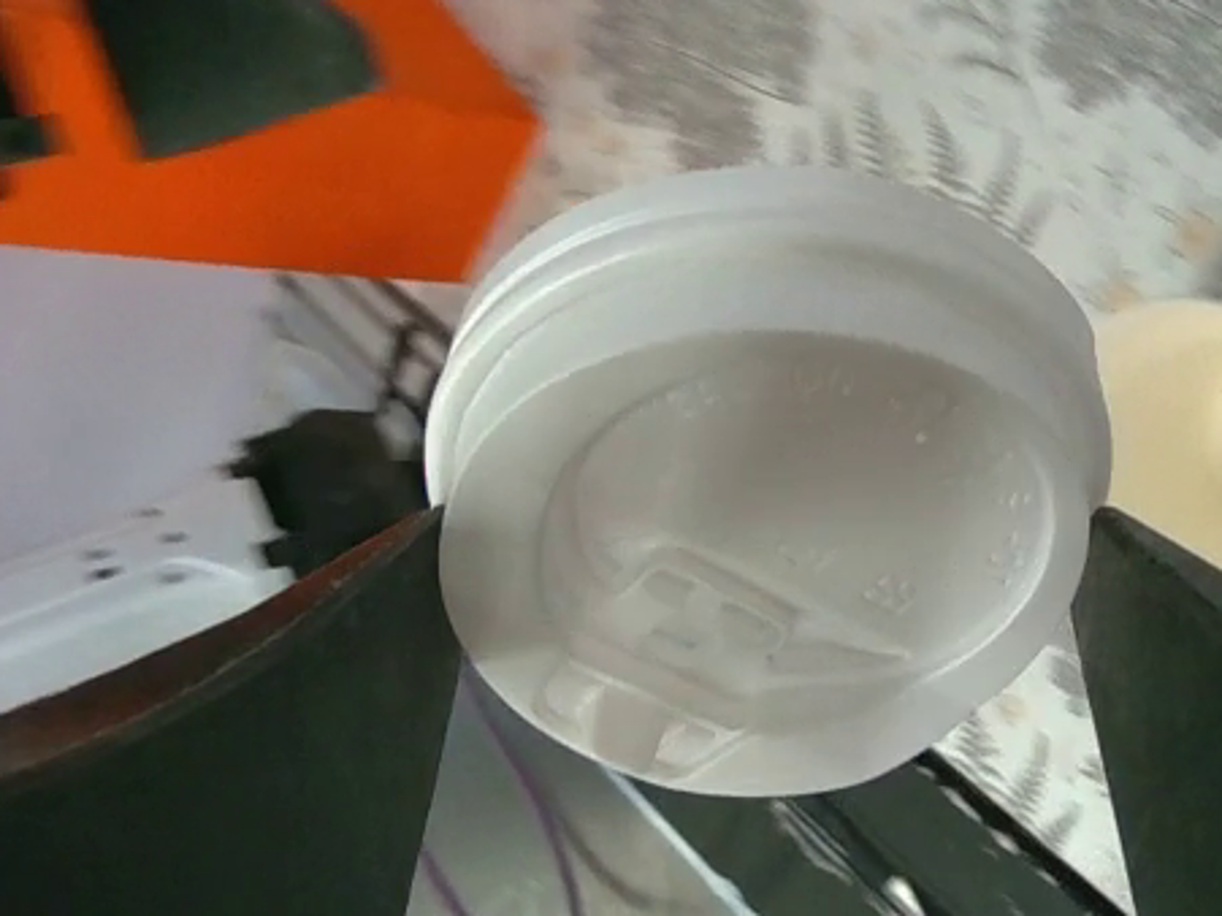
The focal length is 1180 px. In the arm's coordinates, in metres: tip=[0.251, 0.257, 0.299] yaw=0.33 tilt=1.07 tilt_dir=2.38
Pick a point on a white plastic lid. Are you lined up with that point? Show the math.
White plastic lid: pixel (768, 415)
Where the gripper would land if it went straight down: (768, 531)
Error right in the image ≈ 0.019 m
Error up in the image ≈ 0.015 m
Image right, in the arm's axes = (cos(yaw), sin(yaw)) = (cos(0.33), sin(0.33)) = (0.946, 0.324)
Image up, in the arm's axes = (-sin(yaw), cos(yaw)) = (-0.324, 0.946)
Move = error right × image right + error up × image up = 0.019 × (0.946, 0.324) + 0.015 × (-0.324, 0.946) = (0.013, 0.020) m
New position = tip + move = (0.251, 0.257) + (0.013, 0.020) = (0.264, 0.277) m
Length of the move = √(0.013² + 0.020²) = 0.024 m
Lined up (within 0.02 m)? 0.024 ≥ 0.02, so no
